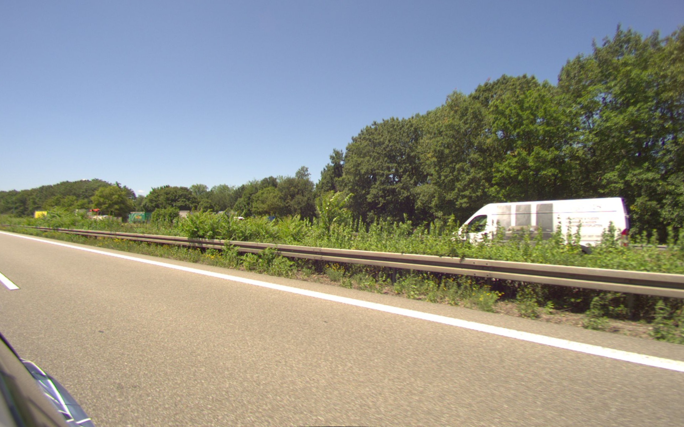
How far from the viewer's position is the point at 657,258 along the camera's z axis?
5.24 m

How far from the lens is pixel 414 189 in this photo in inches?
1889

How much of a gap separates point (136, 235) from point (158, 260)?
5.15 metres

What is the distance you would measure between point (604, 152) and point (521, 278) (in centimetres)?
3963

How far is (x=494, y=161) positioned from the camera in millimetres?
38613

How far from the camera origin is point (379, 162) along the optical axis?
49955 mm

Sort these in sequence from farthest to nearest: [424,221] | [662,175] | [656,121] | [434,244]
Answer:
[656,121] > [662,175] > [424,221] > [434,244]

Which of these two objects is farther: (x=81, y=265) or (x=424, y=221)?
(x=81, y=265)

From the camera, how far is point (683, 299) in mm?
4950

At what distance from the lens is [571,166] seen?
1280 inches

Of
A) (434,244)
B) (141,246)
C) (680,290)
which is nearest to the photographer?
(680,290)

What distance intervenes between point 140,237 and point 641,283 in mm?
17516

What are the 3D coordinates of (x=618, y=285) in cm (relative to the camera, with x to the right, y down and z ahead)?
(389, 99, 490)

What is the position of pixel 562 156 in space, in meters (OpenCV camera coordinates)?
(21.02, -5.04, 33.06)

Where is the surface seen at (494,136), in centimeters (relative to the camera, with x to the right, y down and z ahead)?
(1513, -705, 3401)

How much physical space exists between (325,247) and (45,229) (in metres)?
31.8

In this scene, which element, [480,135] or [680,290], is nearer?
[680,290]

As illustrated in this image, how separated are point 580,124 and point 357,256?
33756 mm

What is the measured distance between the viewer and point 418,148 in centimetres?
4562

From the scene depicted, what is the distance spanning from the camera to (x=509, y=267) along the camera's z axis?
587cm

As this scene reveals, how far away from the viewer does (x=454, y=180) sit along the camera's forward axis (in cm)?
4256

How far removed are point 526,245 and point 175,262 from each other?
10084mm

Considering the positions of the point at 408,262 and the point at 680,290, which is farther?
the point at 408,262
